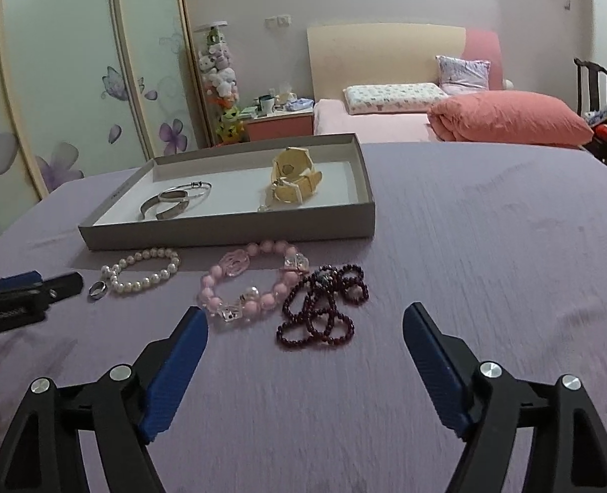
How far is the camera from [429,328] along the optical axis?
9.1 cm

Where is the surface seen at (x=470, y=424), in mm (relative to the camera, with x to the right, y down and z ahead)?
(40, 44, 58)

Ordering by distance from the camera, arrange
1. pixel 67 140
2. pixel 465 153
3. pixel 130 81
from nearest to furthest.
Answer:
pixel 465 153
pixel 67 140
pixel 130 81

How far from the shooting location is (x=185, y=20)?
1726 mm

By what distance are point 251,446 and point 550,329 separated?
0.663 feet

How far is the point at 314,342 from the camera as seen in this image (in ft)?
0.621

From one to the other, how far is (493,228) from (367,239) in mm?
125

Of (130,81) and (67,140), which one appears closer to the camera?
(67,140)

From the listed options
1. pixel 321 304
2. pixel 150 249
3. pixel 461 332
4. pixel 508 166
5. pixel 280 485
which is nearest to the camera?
pixel 280 485

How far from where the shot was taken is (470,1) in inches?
59.09

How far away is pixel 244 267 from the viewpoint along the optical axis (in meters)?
0.253

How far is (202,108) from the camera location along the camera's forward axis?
2127mm

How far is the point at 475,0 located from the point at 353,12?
3.238ft

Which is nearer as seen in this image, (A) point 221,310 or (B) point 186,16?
(A) point 221,310

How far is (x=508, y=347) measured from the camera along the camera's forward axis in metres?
0.157

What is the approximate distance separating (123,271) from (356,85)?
2133mm

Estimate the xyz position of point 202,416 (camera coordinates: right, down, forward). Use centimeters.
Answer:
(-5.8, 9.9, 15.3)

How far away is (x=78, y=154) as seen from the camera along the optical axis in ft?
3.299

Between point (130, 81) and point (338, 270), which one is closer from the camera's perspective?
point (338, 270)

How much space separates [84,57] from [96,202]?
3.645 ft

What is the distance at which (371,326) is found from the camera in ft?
0.635

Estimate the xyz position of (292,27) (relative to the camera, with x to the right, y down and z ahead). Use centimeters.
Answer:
(-8.4, -155.1, 179.9)

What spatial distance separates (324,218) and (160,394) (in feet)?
0.670
